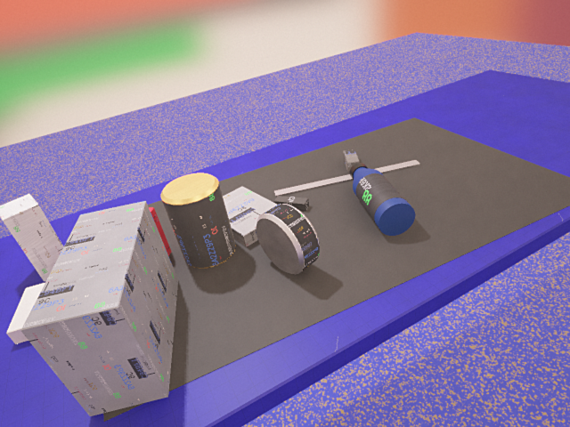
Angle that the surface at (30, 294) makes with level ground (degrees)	0°
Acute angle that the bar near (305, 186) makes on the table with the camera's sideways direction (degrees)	11°
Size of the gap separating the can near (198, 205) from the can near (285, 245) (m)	0.043 metres
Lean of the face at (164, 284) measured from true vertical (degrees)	0°
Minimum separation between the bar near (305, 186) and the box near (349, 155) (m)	0.007 metres
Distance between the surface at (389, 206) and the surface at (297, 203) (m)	0.153 metres
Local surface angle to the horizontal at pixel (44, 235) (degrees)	90°
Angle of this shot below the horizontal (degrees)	33°
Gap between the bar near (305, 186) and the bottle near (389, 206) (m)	0.019 metres
